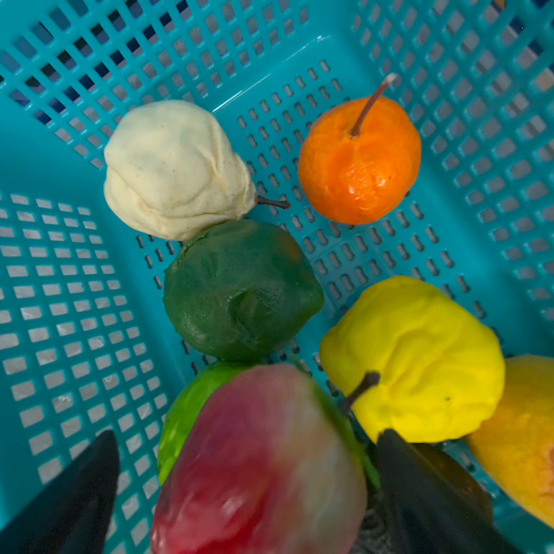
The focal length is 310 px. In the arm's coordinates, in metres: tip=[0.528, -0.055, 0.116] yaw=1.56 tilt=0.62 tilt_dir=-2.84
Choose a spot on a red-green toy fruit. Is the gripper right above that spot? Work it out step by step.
Red-green toy fruit: pixel (260, 460)
Going straight down, the gripper lands at: (250, 449)
Gap right in the picture ≈ 0.005 m
Gap up in the picture ≈ 0.004 m
Picture right, in the arm's axes = (cos(yaw), sin(yaw)) = (cos(1.56), sin(1.56)) = (0.011, 1.000)
Picture up, in the arm's axes = (-sin(yaw), cos(yaw)) = (-1.000, 0.011)
Move = gap right × picture right + gap up × picture up = 0.005 × (0.011, 1.000) + 0.004 × (-1.000, 0.011) = (-0.004, 0.005) m
Target = tip + move = (0.528, -0.055) + (-0.004, 0.005) = (0.524, -0.050) m
Distance to move = √((-0.004)² + 0.005²) = 0.006 m
Lined up (within 0.02 m)? 0.006 < 0.02, so yes
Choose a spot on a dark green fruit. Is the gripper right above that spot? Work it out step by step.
Dark green fruit: pixel (241, 288)
Going straight down, the gripper lands at: (250, 449)
Gap right in the picture ≈ -0.012 m
Gap up in the picture ≈ 0.049 m
Picture right, in the arm's axes = (cos(yaw), sin(yaw)) = (cos(1.56), sin(1.56)) = (0.011, 1.000)
Picture up, in the arm's axes = (-sin(yaw), cos(yaw)) = (-1.000, 0.011)
Move = gap right × picture right + gap up × picture up = -0.012 × (0.011, 1.000) + 0.049 × (-1.000, 0.011) = (-0.049, -0.011) m
Target = tip + move = (0.528, -0.055) + (-0.049, -0.011) = (0.479, -0.066) m
Distance to move = √((-0.049)² + (-0.011)²) = 0.050 m
Lined up (within 0.02 m)? 0.050 ≥ 0.02, so no
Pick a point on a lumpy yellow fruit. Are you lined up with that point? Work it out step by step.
Lumpy yellow fruit: pixel (413, 360)
Going straight down, the gripper lands at: (250, 449)
Gap right in the picture ≈ 0.056 m
Gap up in the picture ≈ 0.023 m
Picture right, in the arm's axes = (cos(yaw), sin(yaw)) = (cos(1.56), sin(1.56)) = (0.011, 1.000)
Picture up, in the arm's axes = (-sin(yaw), cos(yaw)) = (-1.000, 0.011)
Move = gap right × picture right + gap up × picture up = 0.056 × (0.011, 1.000) + 0.023 × (-1.000, 0.011) = (-0.022, 0.056) m
Target = tip + move = (0.528, -0.055) + (-0.022, 0.056) = (0.506, 0.001) m
Distance to move = √((-0.022)² + 0.056²) = 0.060 m
Lined up (within 0.02 m)? 0.060 ≥ 0.02, so no
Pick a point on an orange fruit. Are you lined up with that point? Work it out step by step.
Orange fruit: pixel (358, 163)
Going straight down, the gripper lands at: (250, 449)
Gap right in the picture ≈ 0.040 m
Gap up in the picture ≈ 0.105 m
Picture right, in the arm's axes = (cos(yaw), sin(yaw)) = (cos(1.56), sin(1.56)) = (0.011, 1.000)
Picture up, in the arm's axes = (-sin(yaw), cos(yaw)) = (-1.000, 0.011)
Move = gap right × picture right + gap up × picture up = 0.040 × (0.011, 1.000) + 0.105 × (-1.000, 0.011) = (-0.105, 0.041) m
Target = tip + move = (0.528, -0.055) + (-0.105, 0.041) = (0.423, -0.014) m
Distance to move = √((-0.105)² + 0.041²) = 0.113 m
Lined up (within 0.02 m)? 0.113 ≥ 0.02, so no
